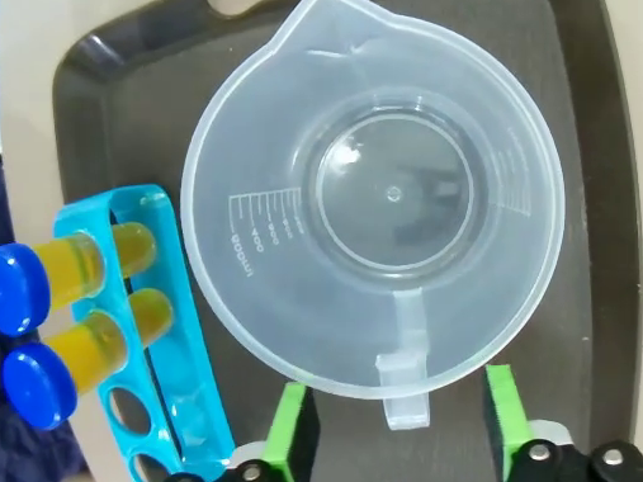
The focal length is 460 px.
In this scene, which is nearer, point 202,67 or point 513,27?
point 513,27

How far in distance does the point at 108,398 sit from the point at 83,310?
0.157 feet

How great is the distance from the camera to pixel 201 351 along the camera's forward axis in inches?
9.65

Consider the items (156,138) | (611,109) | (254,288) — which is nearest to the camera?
(254,288)

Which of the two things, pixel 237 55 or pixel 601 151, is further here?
pixel 237 55

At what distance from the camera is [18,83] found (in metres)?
0.264

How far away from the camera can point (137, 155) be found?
24.6 cm

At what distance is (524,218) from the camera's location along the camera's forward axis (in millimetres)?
124

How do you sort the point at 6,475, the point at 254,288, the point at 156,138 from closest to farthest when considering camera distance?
the point at 254,288 < the point at 156,138 < the point at 6,475

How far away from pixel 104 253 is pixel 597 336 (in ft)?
0.800

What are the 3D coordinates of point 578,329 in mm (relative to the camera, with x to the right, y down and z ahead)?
(132, 44, 208)

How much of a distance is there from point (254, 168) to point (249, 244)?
0.024 m

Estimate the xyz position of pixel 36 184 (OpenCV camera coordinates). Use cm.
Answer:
(-19.5, -4.1, 27.1)

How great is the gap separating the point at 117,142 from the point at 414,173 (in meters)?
0.169

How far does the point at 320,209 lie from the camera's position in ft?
0.717

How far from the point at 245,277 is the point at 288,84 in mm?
57

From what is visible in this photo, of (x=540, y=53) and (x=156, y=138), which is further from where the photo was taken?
(x=156, y=138)

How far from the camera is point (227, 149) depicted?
4.79 inches

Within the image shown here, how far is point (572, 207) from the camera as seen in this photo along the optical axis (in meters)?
0.201

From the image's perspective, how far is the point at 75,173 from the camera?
0.232 meters

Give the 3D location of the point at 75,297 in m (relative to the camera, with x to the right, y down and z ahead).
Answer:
(-0.106, 0.022, 0.177)

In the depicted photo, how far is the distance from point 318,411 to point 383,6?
0.714ft

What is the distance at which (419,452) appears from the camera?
0.237 meters
